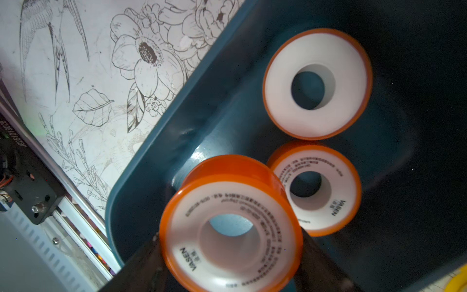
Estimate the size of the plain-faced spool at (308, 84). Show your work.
True size ~ 7.4 cm
Endpoints: (263, 84), (372, 84)
Size in pixels = 372 - 263 = 109 px
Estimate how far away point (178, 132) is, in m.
0.123
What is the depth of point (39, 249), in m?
0.240
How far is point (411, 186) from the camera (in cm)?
12.6
